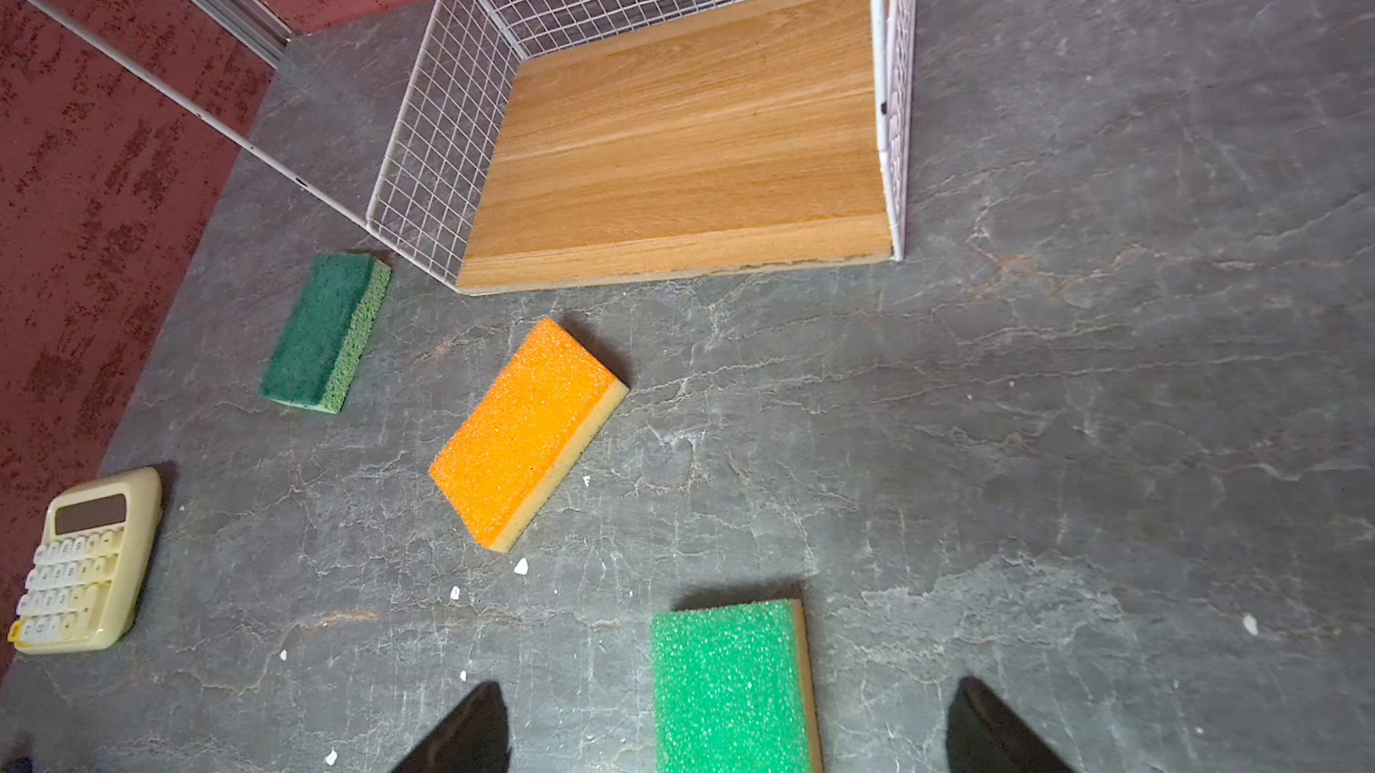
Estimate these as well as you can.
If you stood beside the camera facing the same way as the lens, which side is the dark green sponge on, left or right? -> left
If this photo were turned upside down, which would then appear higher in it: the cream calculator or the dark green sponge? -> the cream calculator
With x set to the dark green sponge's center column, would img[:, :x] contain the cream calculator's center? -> yes
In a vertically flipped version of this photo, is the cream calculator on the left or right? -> left
